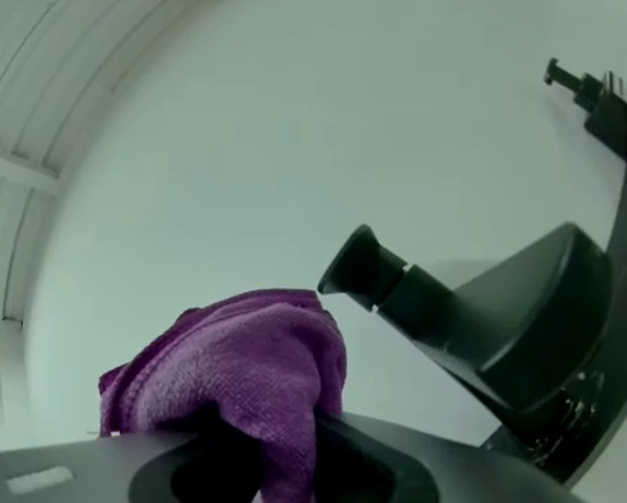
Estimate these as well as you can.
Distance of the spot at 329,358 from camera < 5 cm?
No.

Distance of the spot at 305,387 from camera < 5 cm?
No.

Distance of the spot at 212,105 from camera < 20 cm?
No.

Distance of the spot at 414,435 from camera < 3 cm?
No.

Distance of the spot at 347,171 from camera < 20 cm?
No.

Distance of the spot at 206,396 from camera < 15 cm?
Yes.

